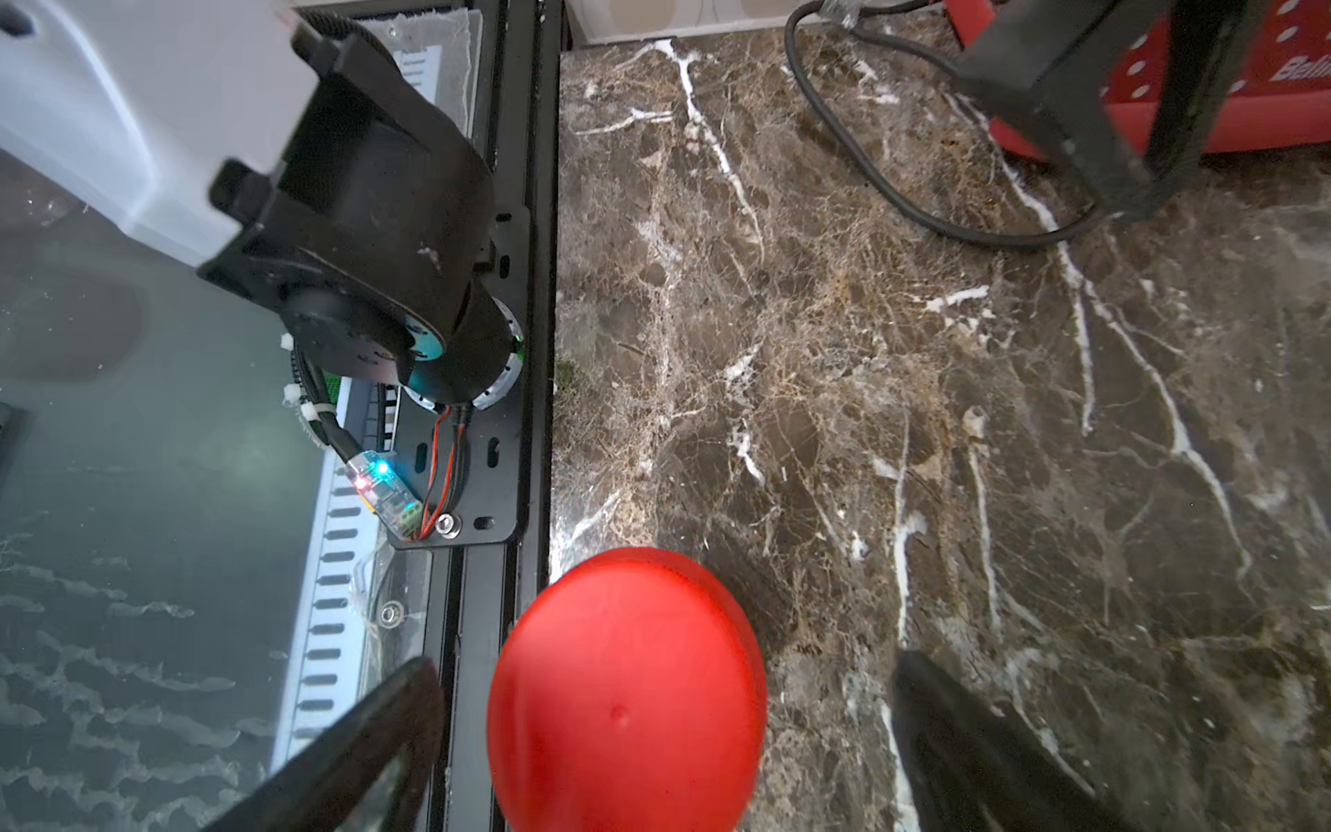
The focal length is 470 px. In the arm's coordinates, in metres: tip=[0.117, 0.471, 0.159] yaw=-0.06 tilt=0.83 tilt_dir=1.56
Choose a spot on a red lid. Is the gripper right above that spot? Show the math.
Red lid: at (628, 692)
Where the gripper would land: (668, 671)
Offset right in the picture ≈ -0.009 m
Offset up in the picture ≈ -0.005 m
Picture right, in the arm's axes = (cos(yaw), sin(yaw)) = (cos(-0.06), sin(-0.06)) = (0.998, -0.060)
Picture up, in the arm's axes = (-sin(yaw), cos(yaw)) = (0.060, 0.998)
Move = offset right × picture right + offset up × picture up = -0.009 × (0.998, -0.060) + (-0.005) × (0.060, 0.998) = (-0.009, -0.004) m
New position = tip + move = (0.117, 0.471) + (-0.009, -0.004) = (0.108, 0.467) m
Distance to move = √((-0.009)² + (-0.004)²) = 0.010 m
Lined up (within 0.02 m)? 0.010 < 0.02, so yes
